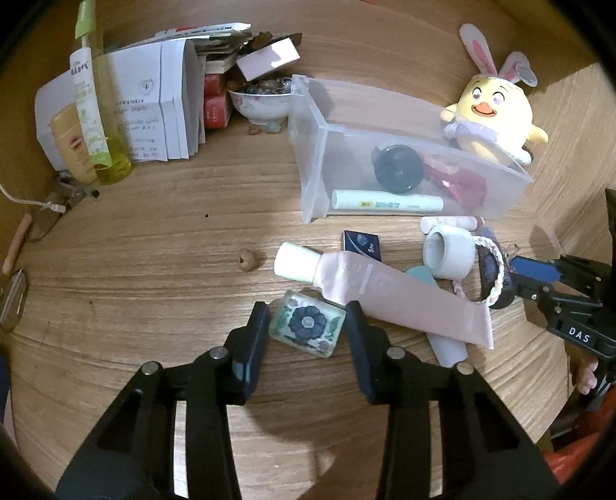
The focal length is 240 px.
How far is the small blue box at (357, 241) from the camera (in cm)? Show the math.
True size ~ 2.8 cm
Edges: (341, 236), (379, 248)
Size in pixels = sqrt((379 - 341)**2 + (248 - 236)**2) = 40 px
Distance = focal length * true size / size in pixels = 240 * 2.8 / 40 = 16.8 cm
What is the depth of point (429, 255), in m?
0.158
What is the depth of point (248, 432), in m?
0.088
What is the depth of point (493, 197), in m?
0.188
